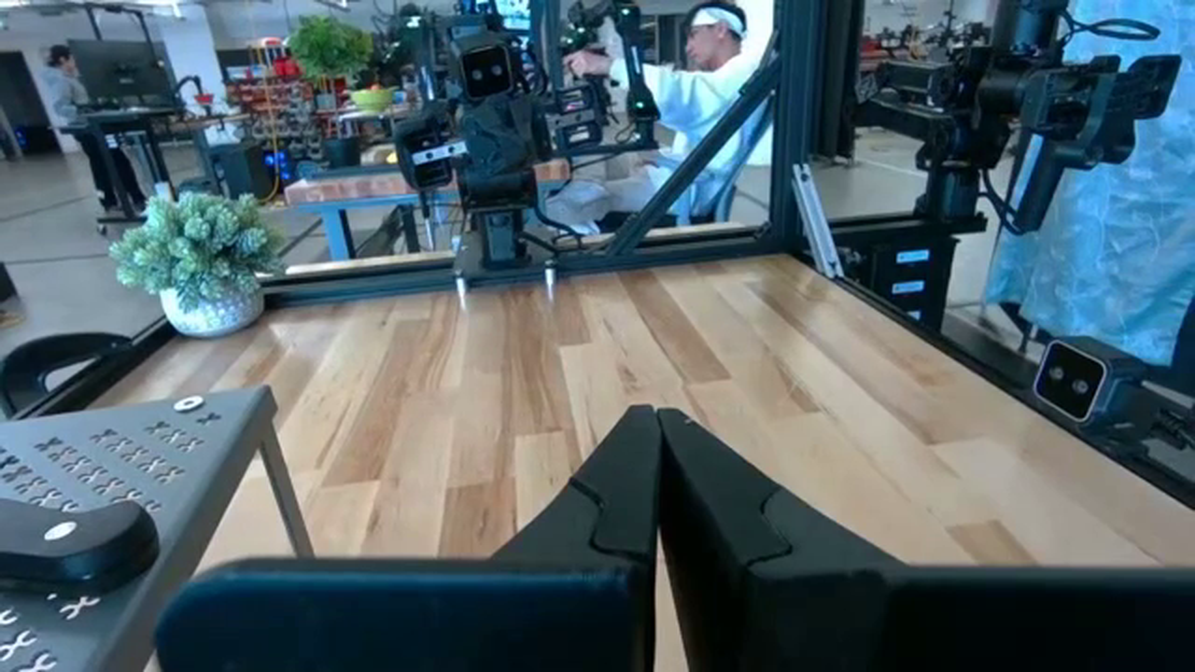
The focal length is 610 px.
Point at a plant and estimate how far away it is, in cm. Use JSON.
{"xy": [206, 243], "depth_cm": 59.6}
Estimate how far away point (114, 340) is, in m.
0.576
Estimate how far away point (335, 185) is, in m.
1.771
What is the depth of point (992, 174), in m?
0.808
